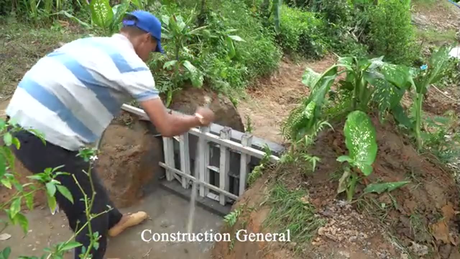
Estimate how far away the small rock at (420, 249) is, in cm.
231.8
